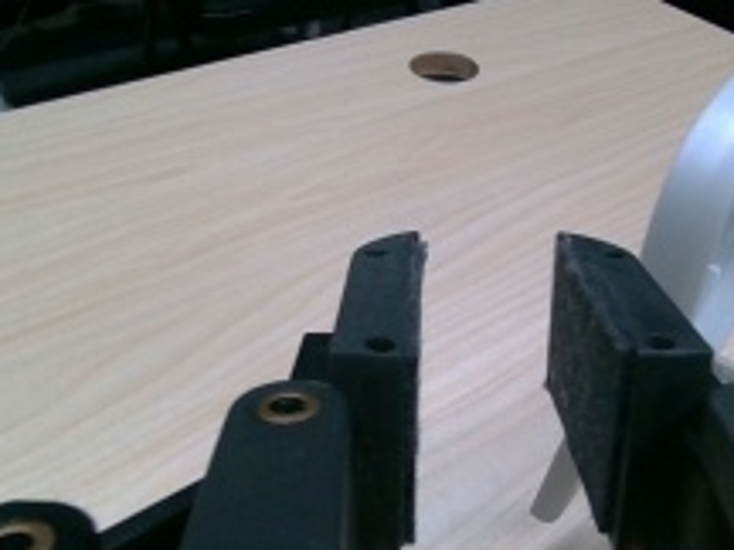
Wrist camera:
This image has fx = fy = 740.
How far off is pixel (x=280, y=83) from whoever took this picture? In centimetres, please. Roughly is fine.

50

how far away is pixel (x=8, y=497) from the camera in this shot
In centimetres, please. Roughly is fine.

27

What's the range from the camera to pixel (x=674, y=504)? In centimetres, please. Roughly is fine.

8

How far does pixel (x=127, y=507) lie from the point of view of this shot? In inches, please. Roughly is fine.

10

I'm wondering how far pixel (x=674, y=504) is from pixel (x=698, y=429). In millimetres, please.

10

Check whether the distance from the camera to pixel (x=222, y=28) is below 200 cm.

yes

